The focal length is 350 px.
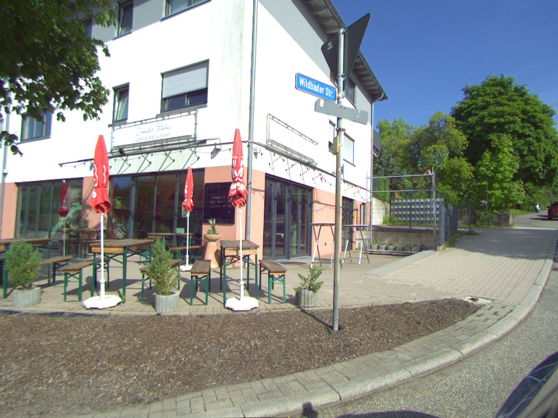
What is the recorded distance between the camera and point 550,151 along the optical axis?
84.8 feet

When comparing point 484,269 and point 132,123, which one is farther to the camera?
point 132,123

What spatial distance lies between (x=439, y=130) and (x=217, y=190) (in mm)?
21428

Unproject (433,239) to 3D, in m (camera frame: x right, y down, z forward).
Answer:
(6.83, 1.32, 15.82)

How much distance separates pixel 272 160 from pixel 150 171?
3.62 meters

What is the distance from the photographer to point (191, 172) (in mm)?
7777

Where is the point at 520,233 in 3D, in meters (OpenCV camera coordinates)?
(10.43, 1.02, 15.64)

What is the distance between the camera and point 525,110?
2642 cm

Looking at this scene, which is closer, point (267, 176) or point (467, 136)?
point (267, 176)

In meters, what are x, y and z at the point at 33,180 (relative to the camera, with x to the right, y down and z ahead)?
(-9.82, -1.10, 13.27)

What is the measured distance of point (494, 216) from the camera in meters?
21.1

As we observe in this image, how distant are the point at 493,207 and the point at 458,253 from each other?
13.5 m

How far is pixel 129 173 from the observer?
10601 millimetres

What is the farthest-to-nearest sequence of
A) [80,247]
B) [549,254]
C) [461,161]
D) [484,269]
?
[461,161]
[80,247]
[549,254]
[484,269]

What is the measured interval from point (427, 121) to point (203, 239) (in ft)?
80.1

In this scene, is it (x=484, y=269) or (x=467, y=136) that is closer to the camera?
(x=484, y=269)

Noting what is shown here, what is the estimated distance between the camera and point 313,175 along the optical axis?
41.7ft

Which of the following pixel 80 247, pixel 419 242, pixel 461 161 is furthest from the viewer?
pixel 461 161

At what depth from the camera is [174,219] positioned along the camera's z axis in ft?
31.5

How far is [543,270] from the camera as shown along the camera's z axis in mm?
7690

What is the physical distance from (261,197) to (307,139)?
3.65 m

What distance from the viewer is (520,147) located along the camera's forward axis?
26.0m

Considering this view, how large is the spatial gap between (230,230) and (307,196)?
500 cm
